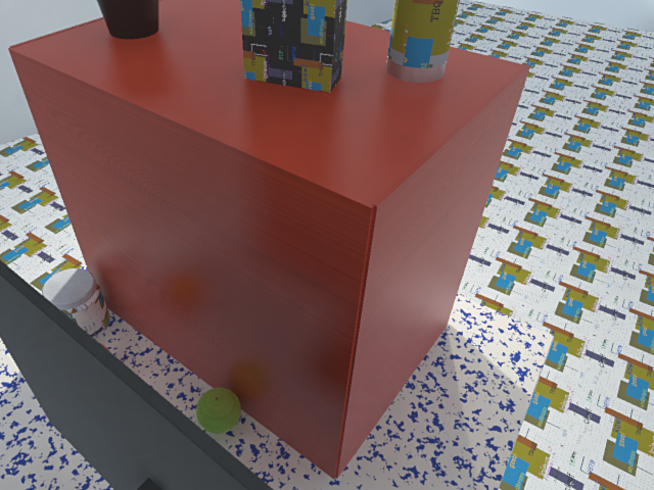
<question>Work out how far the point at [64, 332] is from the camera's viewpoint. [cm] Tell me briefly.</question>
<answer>Roughly 30.1 centimetres from the viewpoint.</answer>
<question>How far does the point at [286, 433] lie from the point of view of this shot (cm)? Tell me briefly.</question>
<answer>It's about 67.1 centimetres away.</answer>
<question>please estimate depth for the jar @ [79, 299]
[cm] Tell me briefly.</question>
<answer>The depth is 73.3 centimetres.</answer>
